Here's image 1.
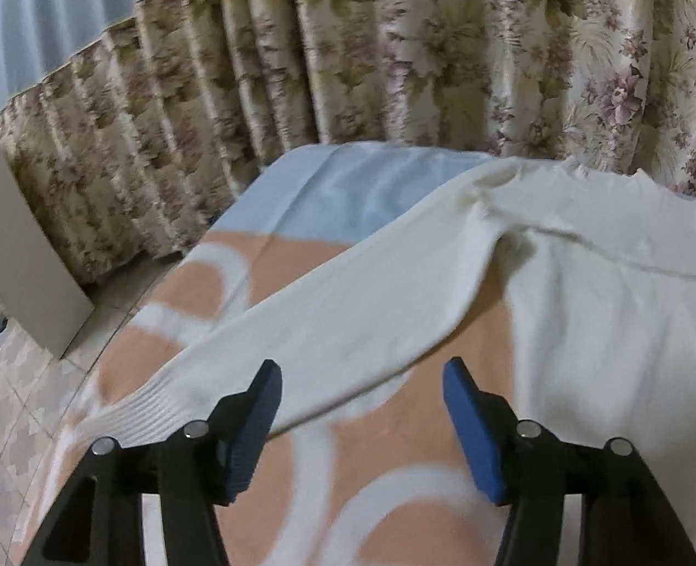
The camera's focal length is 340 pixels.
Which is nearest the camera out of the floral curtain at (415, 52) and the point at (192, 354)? the point at (192, 354)
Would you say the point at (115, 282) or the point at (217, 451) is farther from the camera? the point at (115, 282)
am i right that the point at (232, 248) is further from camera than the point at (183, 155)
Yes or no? no
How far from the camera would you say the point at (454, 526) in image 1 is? 13.6 centimetres
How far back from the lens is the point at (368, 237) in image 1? 30.9 centimetres
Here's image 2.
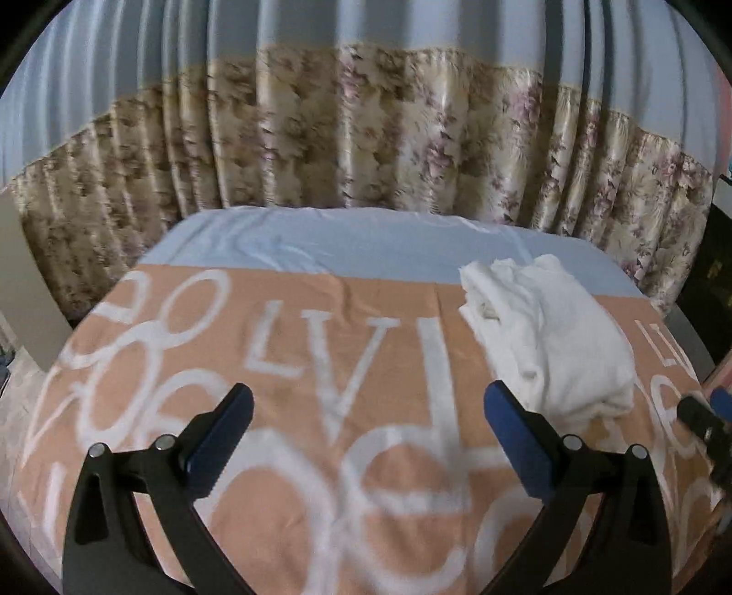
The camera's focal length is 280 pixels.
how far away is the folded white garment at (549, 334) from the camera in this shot 23.0 centimetres
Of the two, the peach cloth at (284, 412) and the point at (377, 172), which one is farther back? the point at (377, 172)
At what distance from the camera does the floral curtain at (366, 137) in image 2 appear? 63.6 centimetres
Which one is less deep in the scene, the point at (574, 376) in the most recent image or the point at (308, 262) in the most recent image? the point at (574, 376) in the most recent image
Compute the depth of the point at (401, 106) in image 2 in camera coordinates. 61.4 centimetres
